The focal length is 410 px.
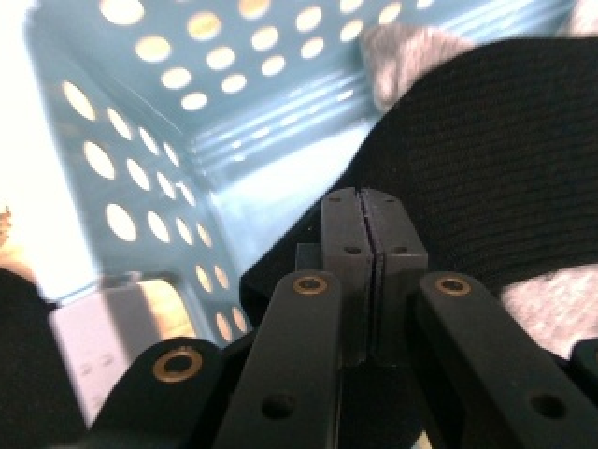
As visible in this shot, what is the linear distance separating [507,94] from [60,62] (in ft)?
0.389

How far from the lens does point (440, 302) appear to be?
0.069 meters

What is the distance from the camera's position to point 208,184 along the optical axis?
15.9 cm

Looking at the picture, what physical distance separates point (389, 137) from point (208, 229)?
6.9cm

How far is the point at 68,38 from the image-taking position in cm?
9.6

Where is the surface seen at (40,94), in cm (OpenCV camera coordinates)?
(-5.0, -2.5, 8.3)

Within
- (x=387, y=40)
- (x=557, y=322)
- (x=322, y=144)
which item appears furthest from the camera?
(x=322, y=144)

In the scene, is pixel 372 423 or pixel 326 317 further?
pixel 372 423

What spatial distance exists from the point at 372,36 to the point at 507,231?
3.17 inches

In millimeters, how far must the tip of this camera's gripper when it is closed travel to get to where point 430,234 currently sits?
21

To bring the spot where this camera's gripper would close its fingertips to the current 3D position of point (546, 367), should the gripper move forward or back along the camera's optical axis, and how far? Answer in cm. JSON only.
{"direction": "back", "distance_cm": 5.7}

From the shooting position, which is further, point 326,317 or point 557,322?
point 557,322

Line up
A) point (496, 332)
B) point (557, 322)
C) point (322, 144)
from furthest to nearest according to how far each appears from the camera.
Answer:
point (322, 144) → point (557, 322) → point (496, 332)

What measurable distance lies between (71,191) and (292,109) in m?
0.097

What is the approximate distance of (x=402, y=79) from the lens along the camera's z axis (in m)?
0.135

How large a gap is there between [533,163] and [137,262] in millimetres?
110

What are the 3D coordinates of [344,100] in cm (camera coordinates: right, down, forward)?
(1.8, -4.9, 15.8)

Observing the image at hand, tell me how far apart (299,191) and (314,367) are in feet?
0.345

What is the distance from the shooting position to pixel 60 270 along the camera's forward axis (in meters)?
0.078

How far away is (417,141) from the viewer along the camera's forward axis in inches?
4.87

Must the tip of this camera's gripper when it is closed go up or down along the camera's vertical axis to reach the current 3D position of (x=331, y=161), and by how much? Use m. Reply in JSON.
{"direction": "up", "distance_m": 0.026}

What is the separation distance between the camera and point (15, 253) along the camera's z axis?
169 mm

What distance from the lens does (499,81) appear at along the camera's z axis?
0.118 metres

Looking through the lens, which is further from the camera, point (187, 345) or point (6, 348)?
point (6, 348)

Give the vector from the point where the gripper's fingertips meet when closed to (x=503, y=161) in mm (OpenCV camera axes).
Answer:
(43, -21, 6)

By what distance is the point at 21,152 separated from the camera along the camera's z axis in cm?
8.1

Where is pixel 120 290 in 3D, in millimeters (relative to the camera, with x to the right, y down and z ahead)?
(-34, 13, 81)
